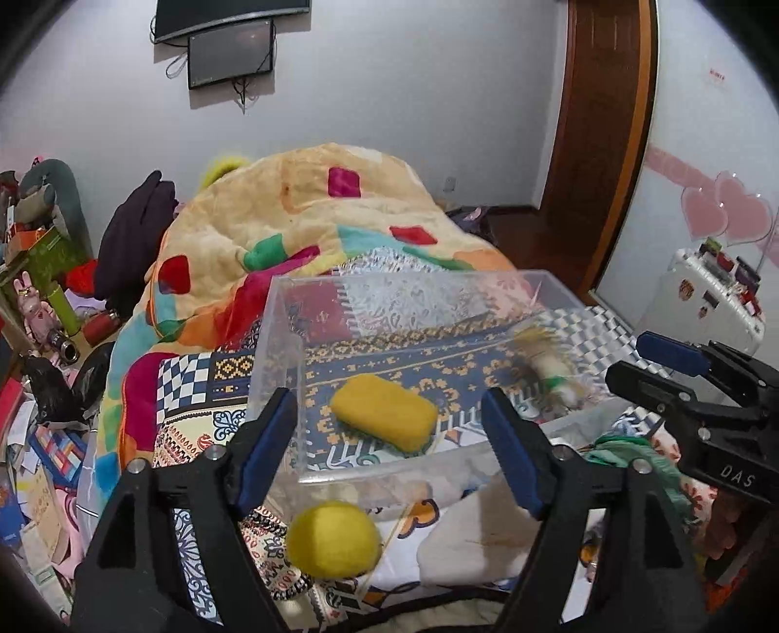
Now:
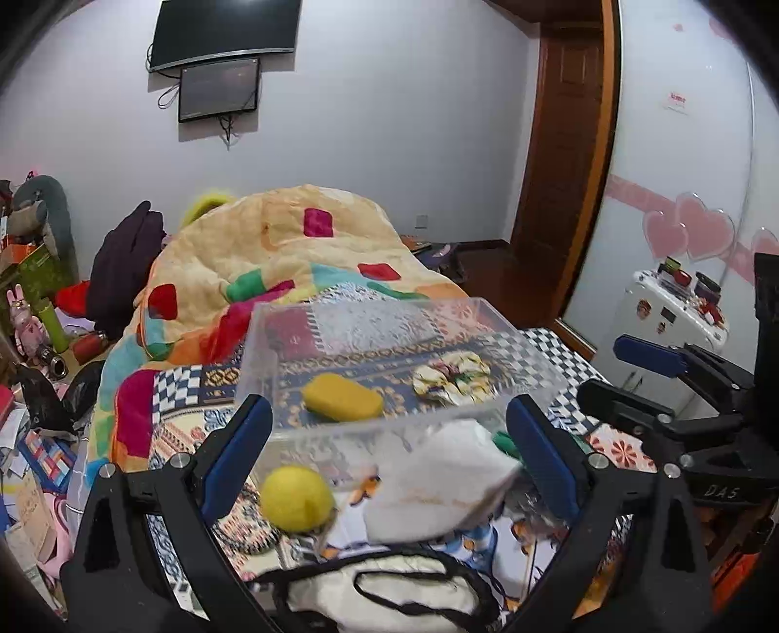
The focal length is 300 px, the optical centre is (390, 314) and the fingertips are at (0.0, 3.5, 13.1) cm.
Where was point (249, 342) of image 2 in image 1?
[266, 323]
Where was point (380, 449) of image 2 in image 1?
[432, 462]
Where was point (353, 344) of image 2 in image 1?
[392, 321]
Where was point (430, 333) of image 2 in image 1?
[480, 308]
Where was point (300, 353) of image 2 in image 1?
[329, 335]
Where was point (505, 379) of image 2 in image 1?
[567, 367]
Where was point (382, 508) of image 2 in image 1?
[441, 549]
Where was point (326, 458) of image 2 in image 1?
[366, 476]
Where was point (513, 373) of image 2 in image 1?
[574, 360]
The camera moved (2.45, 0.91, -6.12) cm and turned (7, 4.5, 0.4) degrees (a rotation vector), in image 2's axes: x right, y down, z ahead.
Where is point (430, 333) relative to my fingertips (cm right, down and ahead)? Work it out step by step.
Match in image 1: (480, 308)
Lens distortion: too large to triangulate
Estimated depth ≈ 36.6 cm
Right of the camera = (x - centre x) × depth / focal length = (430 - 390) × 36.6 / 300 = 4.9 cm
Down from the camera = (y - centre y) × depth / focal length = (333 - 314) × 36.6 / 300 = 2.3 cm
From the fingertips = (right, down, depth) - fingertips = (4.9, 2.3, 36.6) - (0.0, 3.5, 13.1) = (4.9, -1.2, 23.5) cm
Between the fingers? no
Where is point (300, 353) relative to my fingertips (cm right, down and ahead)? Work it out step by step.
Match in image 1: (329, 335)
Lens distortion: too large to triangulate
Estimated depth ≈ 32.2 cm
Right of the camera ≈ -10.1 cm
Down from the camera ≈ 4.4 cm
From the fingertips = (right, down, depth) - fingertips = (-10.1, 4.4, 32.2) - (0.0, 3.5, 13.1) = (-10.1, 0.9, 19.1) cm
Between the fingers? no
